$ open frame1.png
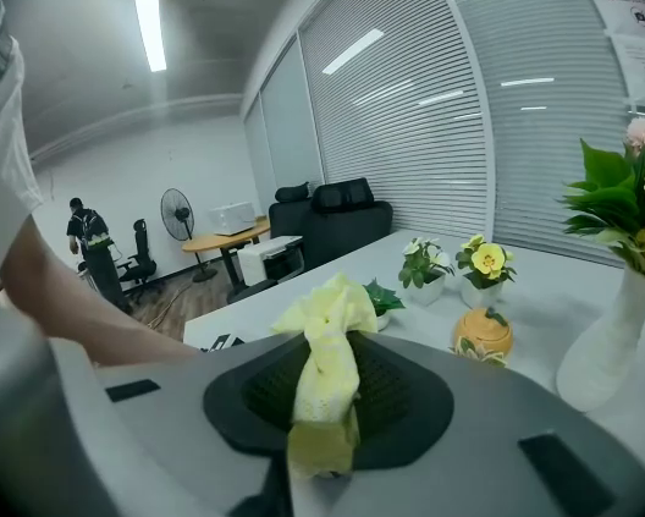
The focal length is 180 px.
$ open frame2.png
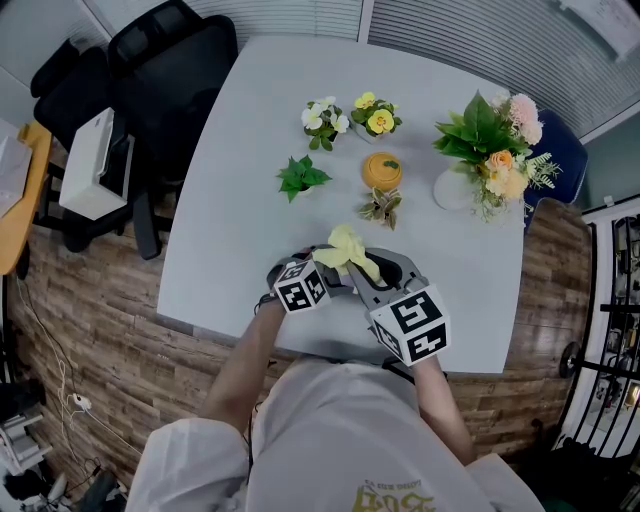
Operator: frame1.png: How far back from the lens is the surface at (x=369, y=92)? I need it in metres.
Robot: 0.7 m
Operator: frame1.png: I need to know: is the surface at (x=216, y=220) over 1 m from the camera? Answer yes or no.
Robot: yes
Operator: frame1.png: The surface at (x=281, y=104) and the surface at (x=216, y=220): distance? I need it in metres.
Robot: 1.4 m
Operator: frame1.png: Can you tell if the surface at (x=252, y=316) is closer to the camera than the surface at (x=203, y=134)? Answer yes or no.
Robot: yes
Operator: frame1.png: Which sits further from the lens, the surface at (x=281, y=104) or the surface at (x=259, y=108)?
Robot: the surface at (x=259, y=108)
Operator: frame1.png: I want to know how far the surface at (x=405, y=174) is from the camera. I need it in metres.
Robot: 0.8 m
